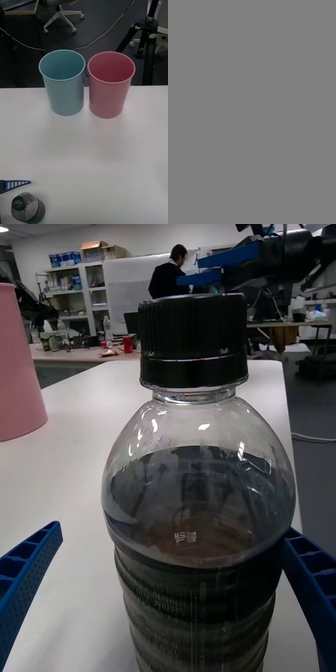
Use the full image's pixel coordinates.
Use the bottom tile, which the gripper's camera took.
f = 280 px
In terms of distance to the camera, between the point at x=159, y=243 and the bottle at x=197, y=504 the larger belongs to the point at x=159, y=243.
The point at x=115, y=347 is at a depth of 200 centimetres.
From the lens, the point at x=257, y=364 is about 80 centimetres away.
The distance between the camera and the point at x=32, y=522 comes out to 27 centimetres.
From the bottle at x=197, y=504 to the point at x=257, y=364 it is 80 centimetres.
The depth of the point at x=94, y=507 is 28 centimetres.
